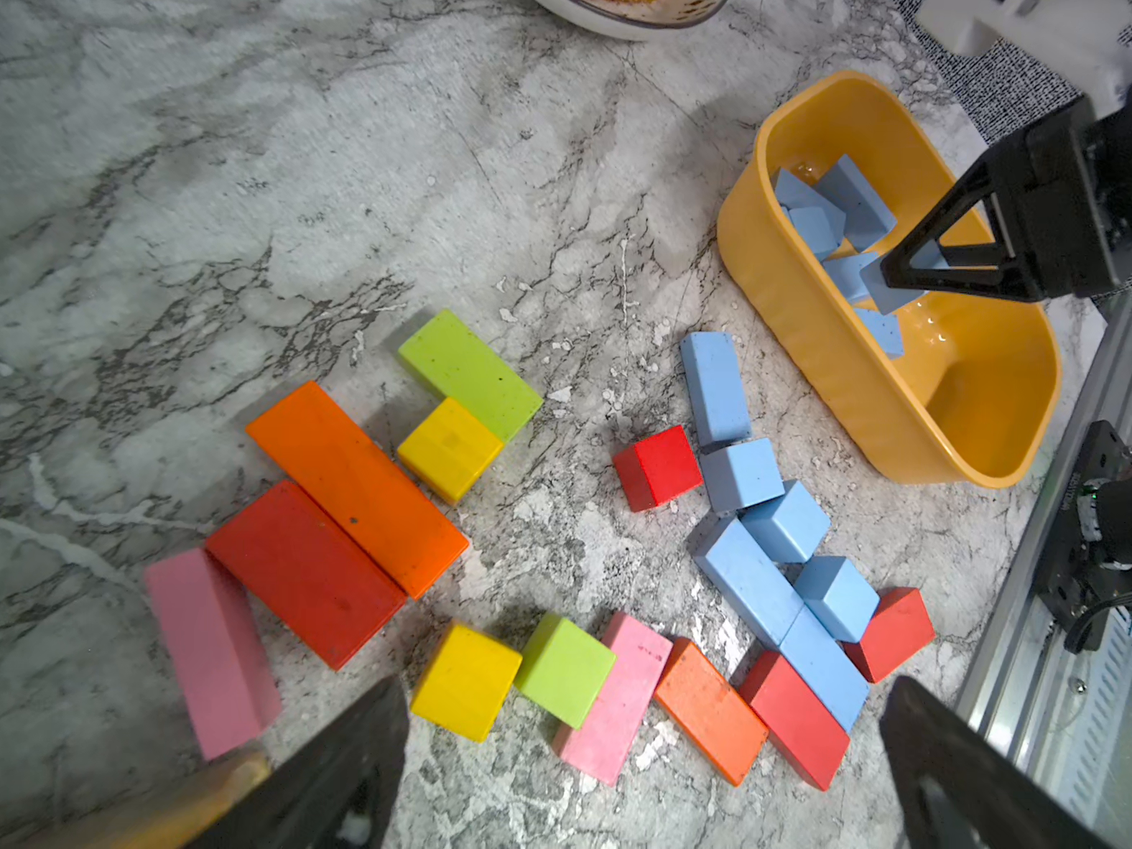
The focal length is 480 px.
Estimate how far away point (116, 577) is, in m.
0.16
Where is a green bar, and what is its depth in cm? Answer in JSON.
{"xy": [457, 362], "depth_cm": 21.0}
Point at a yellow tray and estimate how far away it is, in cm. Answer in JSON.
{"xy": [978, 395], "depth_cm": 34.6}
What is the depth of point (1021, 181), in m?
0.18
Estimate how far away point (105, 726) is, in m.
0.16
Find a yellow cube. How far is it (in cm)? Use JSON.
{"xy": [466, 682], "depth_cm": 17.3}
